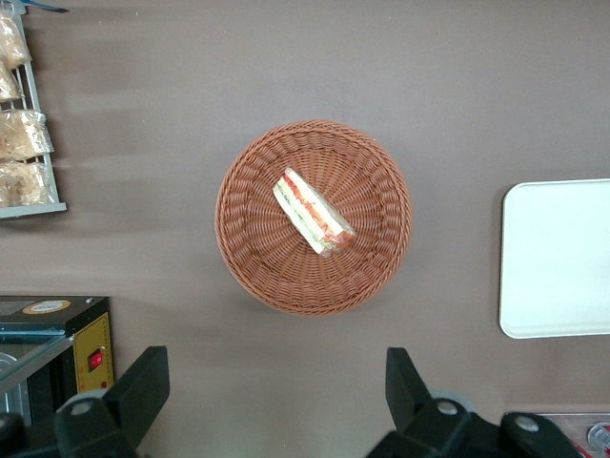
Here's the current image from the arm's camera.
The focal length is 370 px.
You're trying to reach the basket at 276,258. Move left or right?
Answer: It's left for the basket at 276,258.
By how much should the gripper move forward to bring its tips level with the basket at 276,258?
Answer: 44 centimetres more.
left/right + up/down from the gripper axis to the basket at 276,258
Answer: It's 4 centimetres left and 6 centimetres down.
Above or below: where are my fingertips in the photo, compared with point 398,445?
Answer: In the photo, the fingertips are above point 398,445.
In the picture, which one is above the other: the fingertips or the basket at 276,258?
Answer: The basket at 276,258 appears above the fingertips in the picture.
